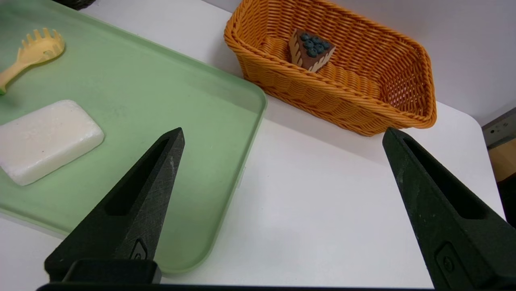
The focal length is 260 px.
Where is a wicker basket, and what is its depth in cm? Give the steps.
Position in the image: (327, 93)
Opposite edges: (231, 17), (436, 109)
Span in pixels = √((436 − 231)² + (109 − 17)²) = 225 px
Physical span ≈ 29.2 cm
Distance = focal length × physical span / span in pixels = 260 × 29.2 / 225 = 33.7 cm
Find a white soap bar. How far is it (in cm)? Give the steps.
Position in the image: (45, 138)
Opposite edges: (31, 112), (60, 166)
Span in pixels = √((60 − 31)² + (166 − 112)²) = 61 px
Physical span ≈ 6.3 cm
Distance = focal length × physical span / span in pixels = 260 × 6.3 / 61 = 26.9 cm
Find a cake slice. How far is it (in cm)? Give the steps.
Position in the image: (312, 49)
Opposite edges: (289, 42), (328, 60)
Span in pixels = √((328 − 289)² + (60 − 42)²) = 43 px
Physical span ≈ 6.8 cm
Distance = focal length × physical span / span in pixels = 260 × 6.8 / 43 = 41.1 cm
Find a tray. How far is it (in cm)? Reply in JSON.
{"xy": [147, 91], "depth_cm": 34.5}
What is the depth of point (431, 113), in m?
0.34
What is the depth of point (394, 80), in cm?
43.7
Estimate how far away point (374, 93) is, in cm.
44.7
